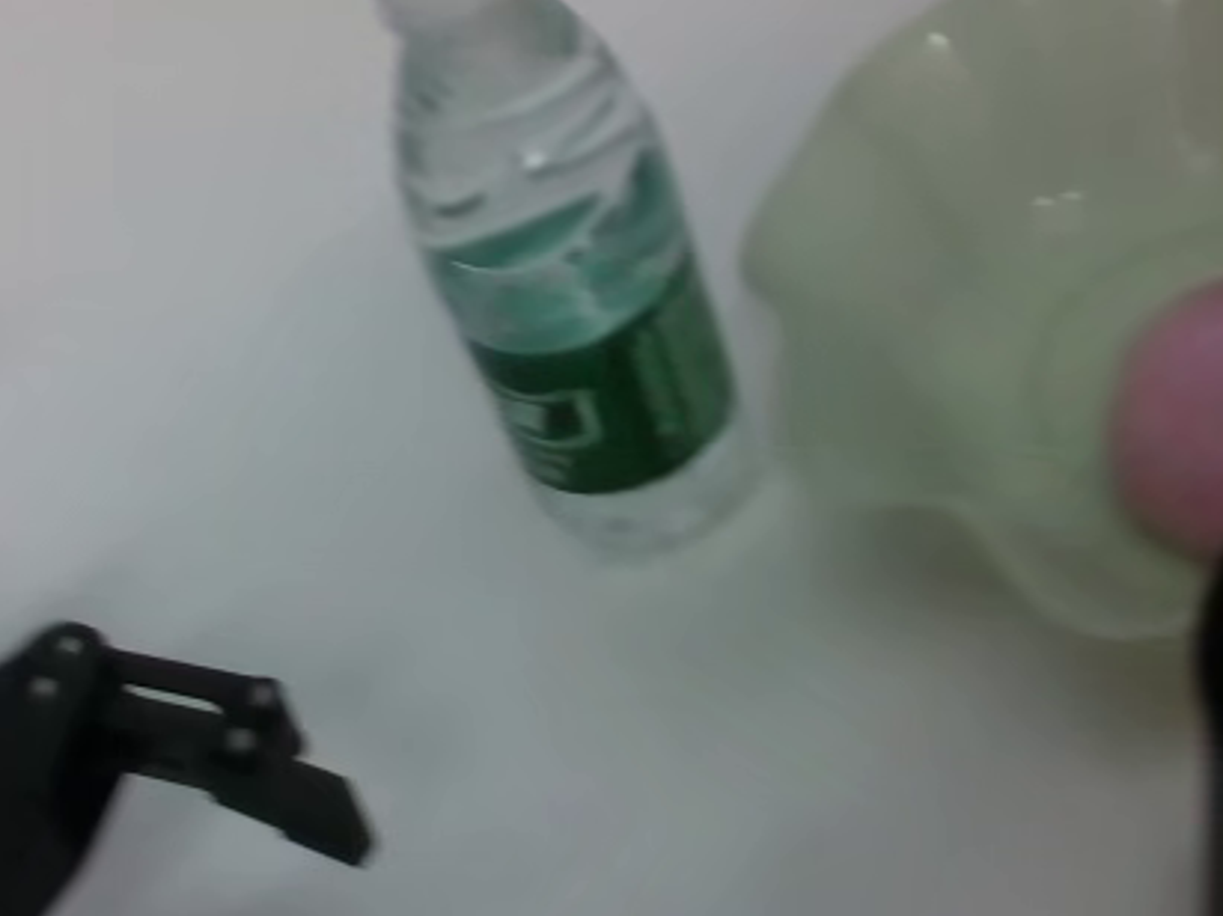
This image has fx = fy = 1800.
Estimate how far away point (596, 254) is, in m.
0.389
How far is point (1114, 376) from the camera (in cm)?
45.0
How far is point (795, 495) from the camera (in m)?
0.464
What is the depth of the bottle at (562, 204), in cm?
39.5
